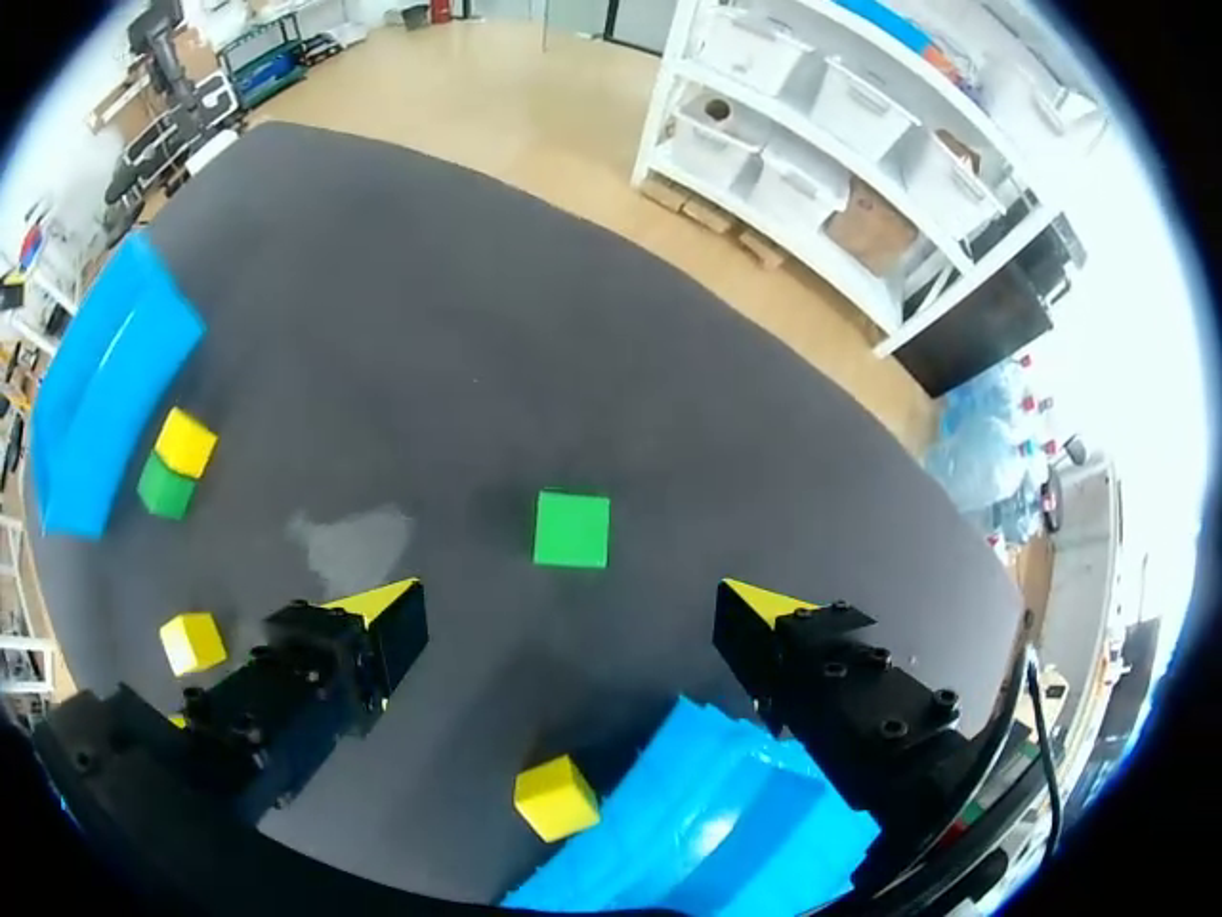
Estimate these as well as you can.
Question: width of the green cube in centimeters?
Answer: 2.9

